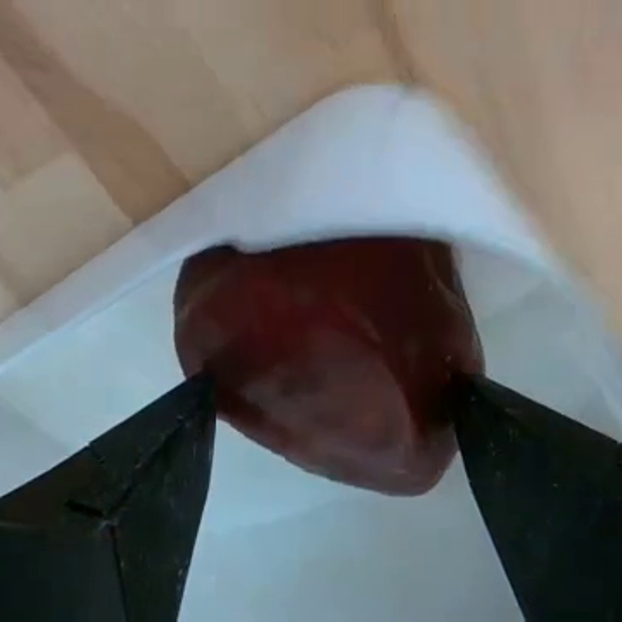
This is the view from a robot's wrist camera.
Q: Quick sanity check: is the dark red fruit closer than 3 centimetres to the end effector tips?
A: Yes
